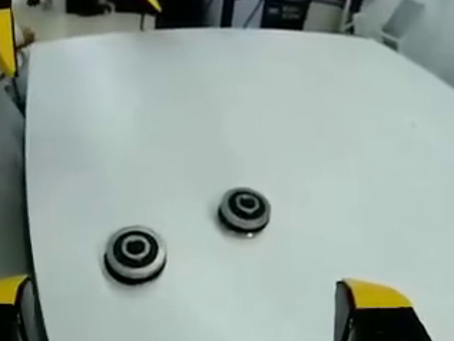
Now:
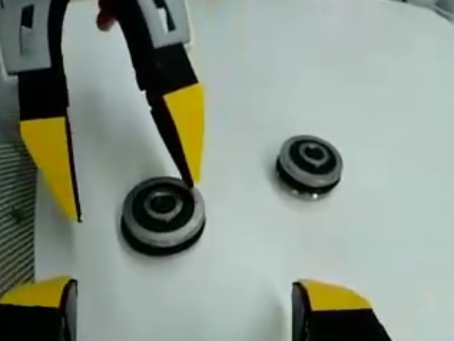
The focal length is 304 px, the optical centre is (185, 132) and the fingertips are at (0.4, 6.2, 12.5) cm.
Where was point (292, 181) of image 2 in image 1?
[231, 225]
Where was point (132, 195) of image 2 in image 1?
[113, 239]
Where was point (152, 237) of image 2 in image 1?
[128, 271]
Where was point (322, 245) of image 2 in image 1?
[257, 272]
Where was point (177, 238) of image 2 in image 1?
[146, 271]
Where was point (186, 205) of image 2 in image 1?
[152, 247]
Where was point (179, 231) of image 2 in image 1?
[148, 266]
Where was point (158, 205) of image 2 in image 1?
[132, 248]
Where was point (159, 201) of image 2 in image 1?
[133, 244]
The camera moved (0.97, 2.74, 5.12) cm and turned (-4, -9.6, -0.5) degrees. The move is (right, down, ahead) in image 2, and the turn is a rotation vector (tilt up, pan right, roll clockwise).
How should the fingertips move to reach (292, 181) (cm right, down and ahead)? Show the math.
Same point in image 1: (231, 225)
Lens distortion: too large to triangulate
Depth by eye: about 17.1 cm
Right of the camera: about 6.4 cm
Down from the camera: about 2.9 cm
Offset = (right, down, depth) - fingertips = (6.4, 2.9, 17.1) - (0.4, 6.2, 12.5) = (6.0, -3.3, 4.6) cm
If I closed now, would that point be between the fingertips? no
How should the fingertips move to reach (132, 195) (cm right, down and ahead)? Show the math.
Same point in image 1: (113, 239)
Lens distortion: too large to triangulate
Depth by eye: about 15.5 cm
Right of the camera = (x - centre x) * depth / focal length = (132 - 185) * 15.5 / 304 = -2.7 cm
Down from the camera = (y - centre y) * depth / focal length = (195 - 132) * 15.5 / 304 = 3.2 cm
Offset = (right, down, depth) - fingertips = (-2.7, 3.2, 15.5) - (0.4, 6.2, 12.5) = (-3.1, -3.0, 3.0) cm
If I closed now, would that point be between the fingertips? no
